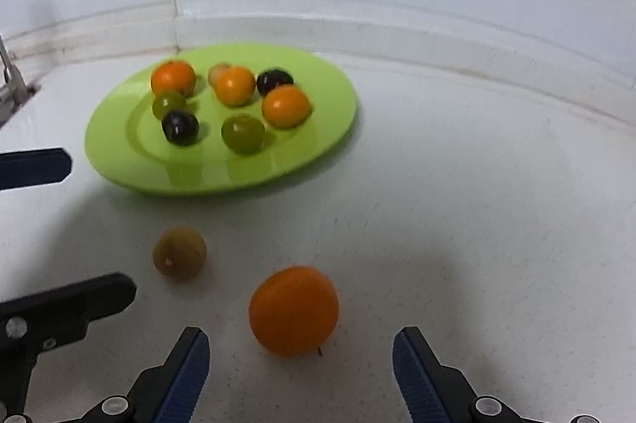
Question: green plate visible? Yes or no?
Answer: Yes.

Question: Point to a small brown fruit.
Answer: [179, 252]

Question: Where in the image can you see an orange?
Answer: [293, 310]

